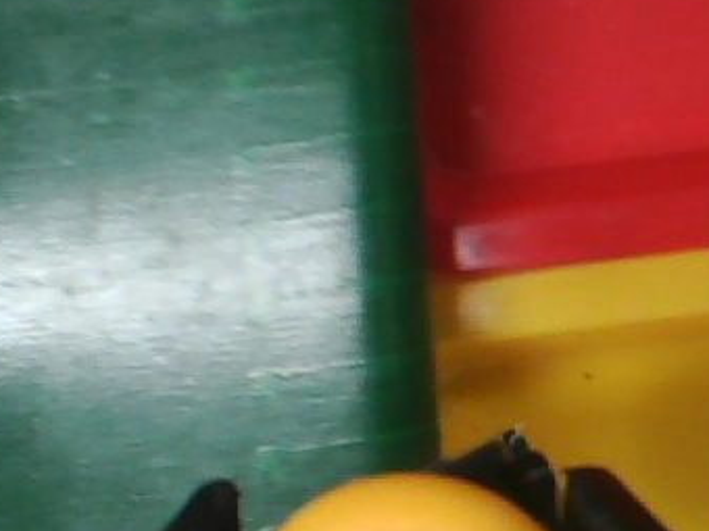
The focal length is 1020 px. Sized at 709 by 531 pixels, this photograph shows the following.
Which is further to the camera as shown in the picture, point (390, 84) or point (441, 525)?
point (390, 84)

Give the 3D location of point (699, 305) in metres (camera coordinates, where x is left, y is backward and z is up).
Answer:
(-0.075, -0.219, -0.009)

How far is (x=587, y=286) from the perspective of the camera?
224 millimetres

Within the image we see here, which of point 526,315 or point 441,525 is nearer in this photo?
point 441,525

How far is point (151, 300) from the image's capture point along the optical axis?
0.200m

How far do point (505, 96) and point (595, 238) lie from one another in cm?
5.0

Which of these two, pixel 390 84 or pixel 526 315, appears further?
pixel 526 315

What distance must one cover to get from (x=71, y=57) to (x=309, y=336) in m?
0.071

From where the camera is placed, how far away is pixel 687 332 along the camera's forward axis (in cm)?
24.6

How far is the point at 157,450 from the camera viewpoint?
0.655ft

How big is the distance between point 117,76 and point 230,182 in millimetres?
30

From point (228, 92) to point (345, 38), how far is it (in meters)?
0.024

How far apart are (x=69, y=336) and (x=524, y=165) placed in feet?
0.388

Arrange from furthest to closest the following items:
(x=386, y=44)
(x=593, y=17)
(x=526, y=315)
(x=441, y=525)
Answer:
(x=593, y=17) → (x=526, y=315) → (x=386, y=44) → (x=441, y=525)

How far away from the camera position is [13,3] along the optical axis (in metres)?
0.204

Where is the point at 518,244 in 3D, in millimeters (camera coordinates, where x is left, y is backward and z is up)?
(-37, -228, 5)

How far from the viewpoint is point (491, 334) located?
8.99 inches

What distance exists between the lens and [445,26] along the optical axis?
25.9 cm

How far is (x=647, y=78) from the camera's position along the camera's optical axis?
0.826 feet

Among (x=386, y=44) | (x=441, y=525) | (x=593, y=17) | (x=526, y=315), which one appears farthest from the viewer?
(x=593, y=17)

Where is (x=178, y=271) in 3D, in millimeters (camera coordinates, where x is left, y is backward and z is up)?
(34, -199, -1)

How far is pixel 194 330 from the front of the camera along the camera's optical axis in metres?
0.199
